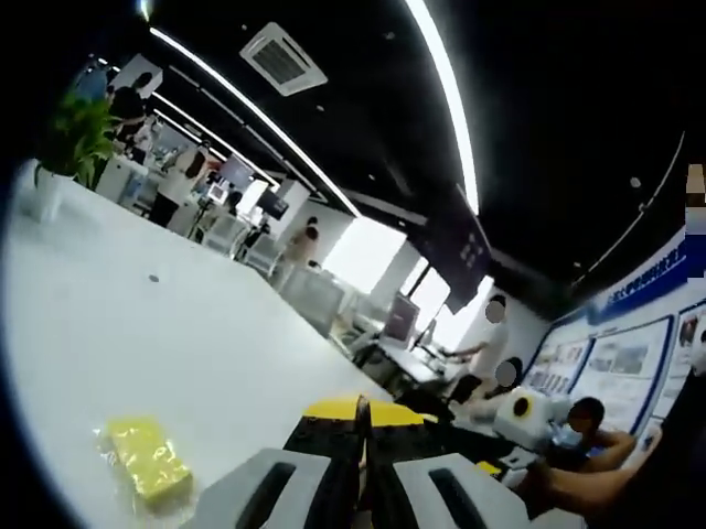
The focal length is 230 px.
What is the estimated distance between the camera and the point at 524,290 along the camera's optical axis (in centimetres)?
384.1

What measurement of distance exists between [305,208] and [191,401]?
6.676 meters

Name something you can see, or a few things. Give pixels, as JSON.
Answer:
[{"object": "flat block", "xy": [149, 461]}]

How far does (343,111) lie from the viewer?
223.3 cm

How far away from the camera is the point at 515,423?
180 mm

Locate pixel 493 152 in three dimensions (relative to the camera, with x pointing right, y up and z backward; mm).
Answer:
(1267, 1334, -1752)

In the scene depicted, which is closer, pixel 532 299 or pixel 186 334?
pixel 186 334

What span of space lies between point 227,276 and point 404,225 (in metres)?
4.410

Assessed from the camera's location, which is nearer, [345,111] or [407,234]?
[345,111]

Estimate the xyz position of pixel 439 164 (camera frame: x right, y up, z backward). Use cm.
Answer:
(90.8, 149.8, -244.5)

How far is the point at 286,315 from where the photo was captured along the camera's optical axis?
0.933m

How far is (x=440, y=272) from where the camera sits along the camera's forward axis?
3.249 ft

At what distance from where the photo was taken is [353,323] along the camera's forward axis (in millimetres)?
2501

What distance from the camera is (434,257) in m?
0.935

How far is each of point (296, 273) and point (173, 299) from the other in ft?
3.932

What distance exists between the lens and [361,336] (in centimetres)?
229.4

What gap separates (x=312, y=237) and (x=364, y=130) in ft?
5.941

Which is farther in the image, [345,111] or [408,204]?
[408,204]
